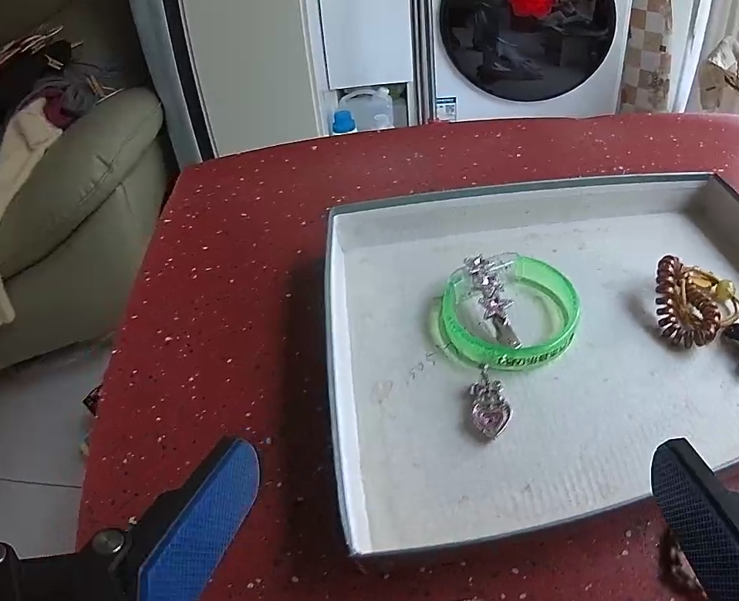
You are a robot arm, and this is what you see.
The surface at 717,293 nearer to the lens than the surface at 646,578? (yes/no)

No

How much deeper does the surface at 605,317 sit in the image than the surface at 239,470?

Approx. 13.7 cm

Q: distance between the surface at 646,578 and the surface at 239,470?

Approx. 16.6 cm

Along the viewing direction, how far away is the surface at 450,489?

Approx. 19.2 cm

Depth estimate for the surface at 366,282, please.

Approx. 29.0 cm

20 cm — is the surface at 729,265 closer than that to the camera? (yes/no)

No

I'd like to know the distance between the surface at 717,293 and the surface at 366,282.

Approx. 21.9 cm

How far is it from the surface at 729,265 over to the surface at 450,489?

Approx. 24.6 cm

